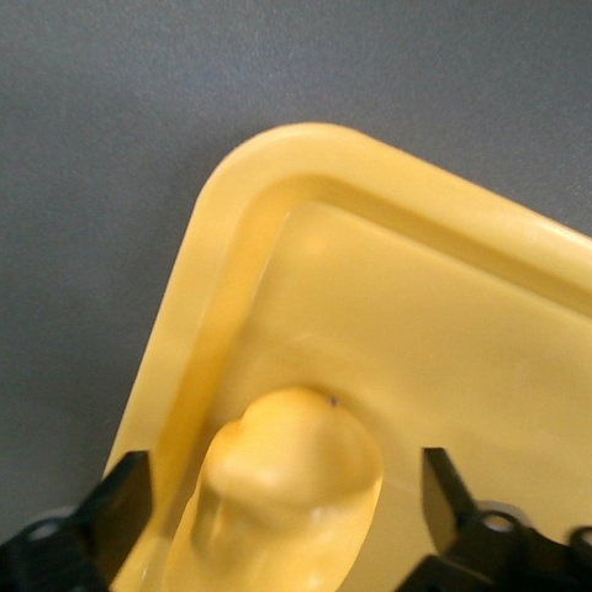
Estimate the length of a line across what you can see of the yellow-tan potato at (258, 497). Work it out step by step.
Physical size ~ 5.9 cm
Opposite edges: (199, 474), (364, 539)
Apparent size = sqrt((364 - 199)**2 + (539 - 474)**2) = 177 px
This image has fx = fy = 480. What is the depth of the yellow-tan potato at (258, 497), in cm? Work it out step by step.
Depth = focal length * physical size / apparent size = 480 * 5.9 / 177 = 16.0 cm
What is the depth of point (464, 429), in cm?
18.3
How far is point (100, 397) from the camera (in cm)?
18.9
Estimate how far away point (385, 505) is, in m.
0.193
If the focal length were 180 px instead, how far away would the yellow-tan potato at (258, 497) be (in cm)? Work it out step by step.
Depth = focal length * physical size / apparent size = 180 * 5.9 / 177 = 6.0 cm
